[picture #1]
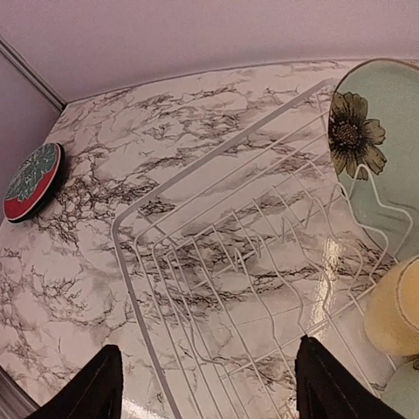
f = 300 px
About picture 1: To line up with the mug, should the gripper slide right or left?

Right.

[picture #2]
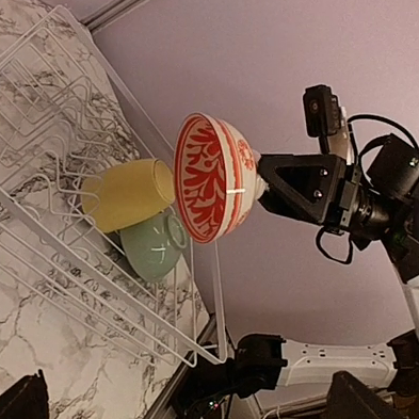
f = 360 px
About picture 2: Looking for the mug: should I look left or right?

Left.

